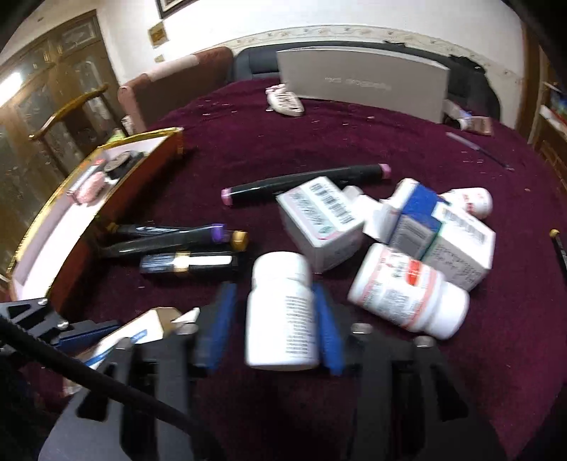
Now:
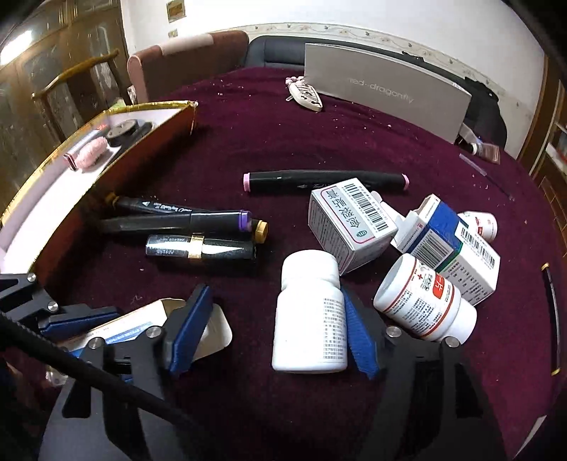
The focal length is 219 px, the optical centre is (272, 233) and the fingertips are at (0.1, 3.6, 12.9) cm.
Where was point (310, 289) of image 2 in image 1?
[276, 288]
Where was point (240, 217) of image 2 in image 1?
[212, 230]
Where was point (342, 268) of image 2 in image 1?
[316, 265]
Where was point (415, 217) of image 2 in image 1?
[386, 204]
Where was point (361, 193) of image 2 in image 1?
[325, 190]
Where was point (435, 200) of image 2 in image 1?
[412, 183]
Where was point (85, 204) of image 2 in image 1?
[91, 234]
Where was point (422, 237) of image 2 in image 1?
[397, 224]
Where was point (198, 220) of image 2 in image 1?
[182, 238]
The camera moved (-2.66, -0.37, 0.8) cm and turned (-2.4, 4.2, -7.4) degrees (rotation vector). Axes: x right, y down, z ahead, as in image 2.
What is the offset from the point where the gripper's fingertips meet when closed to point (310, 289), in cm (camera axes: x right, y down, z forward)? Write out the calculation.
In image 1: (276, 288)
Lens distortion: small
With the camera's turn undone = (276, 288) rotated by (2.4, -4.2, 7.4) degrees = (254, 278)
Parallax in x = 254 - 310 = -56 px
Pixels from centre = 254 - 272 = -18 px
Depth = (focal length × move right - pixels from centre × move ahead) / parallax = (219 × (-2.66) - (-18) × 0.8) / (-56) = (-582.54 - (-14.4)) / (-56) = -568.14 / (-56) = 10.1 cm
Right of the camera = (x - centre x) × depth / focal length = (310 - 272) × 10.1 / 219 = 1.8 cm
Down from the camera = (y - centre y) × depth / focal length = (289 - 233) × 10.1 / 219 = 2.6 cm
Offset = (right, down, depth) - fingertips = (1.8, 2.6, 10.1) - (0.1, 3.6, 12.9) = (1.7, -1.0, -2.8) cm
Between the fingers? maybe
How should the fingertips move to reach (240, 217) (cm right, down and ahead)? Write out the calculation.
In image 1: (212, 230)
Lens distortion: small
With the camera's turn undone = (212, 230) rotated by (2.4, -4.2, 7.4) degrees = (196, 212)
Parallax in x = 196 - 240 = -44 px
Pixels from centre = 196 - 272 = -76 px
Depth = (focal length × move right - pixels from centre × move ahead) / parallax = (219 × (-2.66) - (-76) × 0.8) / (-44) = (-582.54 - (-60.8)) / (-44) = -521.74 / (-44) = 11.9 cm
Right of the camera = (x - centre x) × depth / focal length = (240 - 272) × 11.9 / 219 = -1.7 cm
Down from the camera = (y - centre y) × depth / focal length = (217 - 233) × 11.9 / 219 = -0.9 cm
Offset = (right, down, depth) - fingertips = (-1.7, -0.9, 11.9) - (0.1, 3.6, 12.9) = (-1.8, -4.5, -1.0) cm
Between the fingers? no
